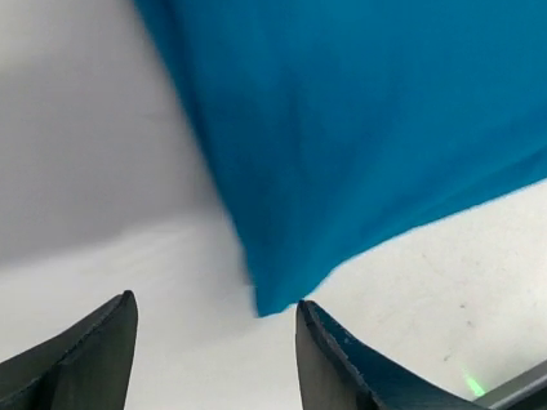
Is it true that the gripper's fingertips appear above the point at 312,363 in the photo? yes
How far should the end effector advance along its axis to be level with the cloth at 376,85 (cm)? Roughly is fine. 7
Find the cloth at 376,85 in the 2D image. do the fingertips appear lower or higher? lower
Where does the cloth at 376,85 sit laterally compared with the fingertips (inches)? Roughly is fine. 2 right
